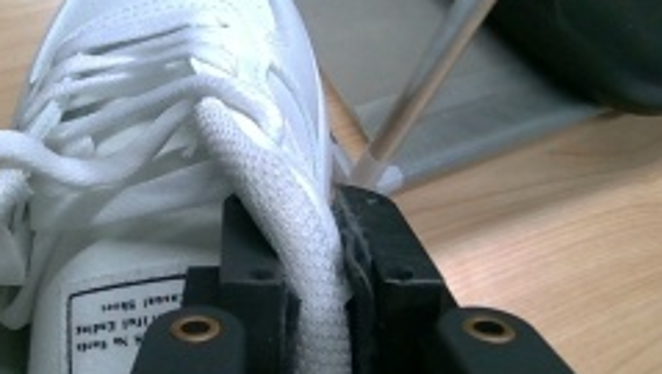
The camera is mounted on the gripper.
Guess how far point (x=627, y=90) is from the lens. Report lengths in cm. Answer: 32.1 cm
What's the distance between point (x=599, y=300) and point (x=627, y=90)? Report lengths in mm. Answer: 108 mm
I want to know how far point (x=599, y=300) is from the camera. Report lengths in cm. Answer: 28.1 cm
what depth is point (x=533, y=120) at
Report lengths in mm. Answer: 319 mm
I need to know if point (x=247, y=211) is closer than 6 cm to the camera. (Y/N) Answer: N
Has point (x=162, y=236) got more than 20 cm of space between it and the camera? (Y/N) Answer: N
